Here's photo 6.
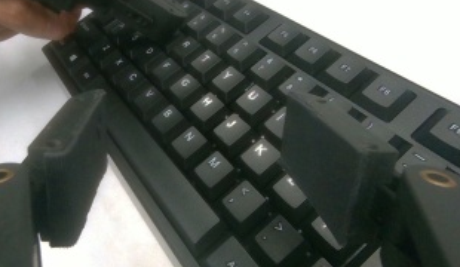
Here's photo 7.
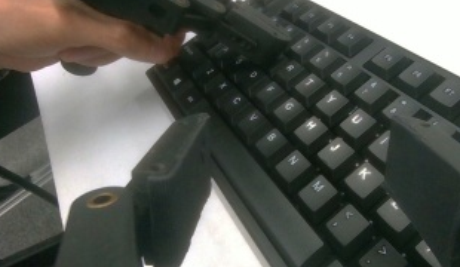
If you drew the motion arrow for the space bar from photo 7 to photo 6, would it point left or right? left
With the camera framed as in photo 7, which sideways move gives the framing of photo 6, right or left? right
